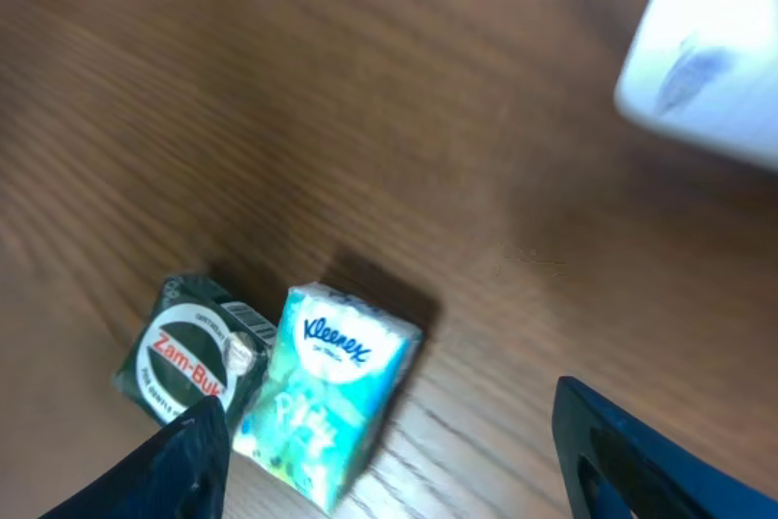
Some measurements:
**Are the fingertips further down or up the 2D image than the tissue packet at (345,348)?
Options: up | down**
down

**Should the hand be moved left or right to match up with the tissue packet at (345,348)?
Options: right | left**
left

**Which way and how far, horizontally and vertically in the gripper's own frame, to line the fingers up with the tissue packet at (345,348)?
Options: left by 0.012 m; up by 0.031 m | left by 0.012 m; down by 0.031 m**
left by 0.012 m; down by 0.031 m

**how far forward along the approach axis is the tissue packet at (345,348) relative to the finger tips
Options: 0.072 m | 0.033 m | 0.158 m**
0.072 m

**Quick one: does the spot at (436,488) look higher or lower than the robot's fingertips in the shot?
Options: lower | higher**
lower

